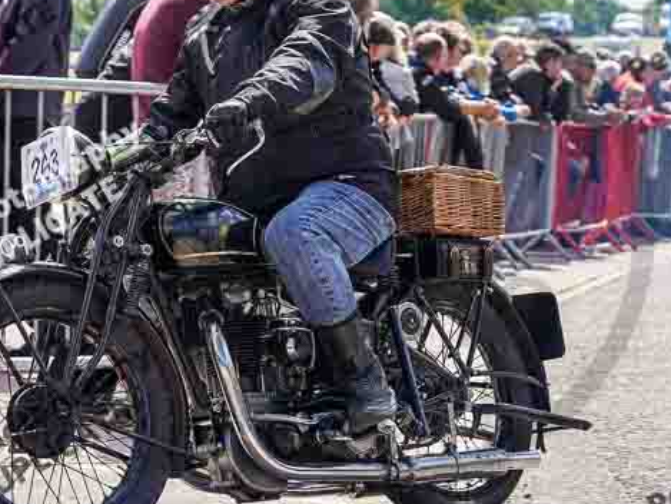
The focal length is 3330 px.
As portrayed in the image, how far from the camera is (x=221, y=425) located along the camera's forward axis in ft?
30.4

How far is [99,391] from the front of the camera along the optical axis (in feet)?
30.0

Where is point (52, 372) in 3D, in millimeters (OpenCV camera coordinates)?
(-763, 325, 8989)

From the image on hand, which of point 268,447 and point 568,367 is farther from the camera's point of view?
point 568,367

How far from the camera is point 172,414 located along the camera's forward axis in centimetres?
919

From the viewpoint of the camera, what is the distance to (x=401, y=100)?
2020 cm

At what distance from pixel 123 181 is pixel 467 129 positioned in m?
13.5

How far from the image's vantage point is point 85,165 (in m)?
9.00

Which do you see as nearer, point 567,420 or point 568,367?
point 567,420

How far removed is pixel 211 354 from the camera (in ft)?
30.1

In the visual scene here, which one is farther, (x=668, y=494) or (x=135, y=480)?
(x=668, y=494)

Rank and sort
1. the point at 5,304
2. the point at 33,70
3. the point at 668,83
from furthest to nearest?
1. the point at 668,83
2. the point at 33,70
3. the point at 5,304

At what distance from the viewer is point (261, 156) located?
31.4 feet

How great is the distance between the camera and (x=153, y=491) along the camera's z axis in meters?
9.26

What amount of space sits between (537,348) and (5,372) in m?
2.13

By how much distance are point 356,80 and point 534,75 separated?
56.9 ft

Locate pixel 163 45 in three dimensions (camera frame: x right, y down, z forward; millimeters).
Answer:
(-698, -840, 13545)

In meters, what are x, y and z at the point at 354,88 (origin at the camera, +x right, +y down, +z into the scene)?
(0.05, -0.47, 9.65)

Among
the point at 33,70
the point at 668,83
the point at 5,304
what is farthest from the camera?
the point at 668,83

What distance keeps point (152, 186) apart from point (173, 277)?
0.90 ft

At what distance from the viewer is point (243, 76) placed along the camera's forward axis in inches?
383

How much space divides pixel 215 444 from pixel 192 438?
10 cm

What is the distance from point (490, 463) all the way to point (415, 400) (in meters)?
0.40
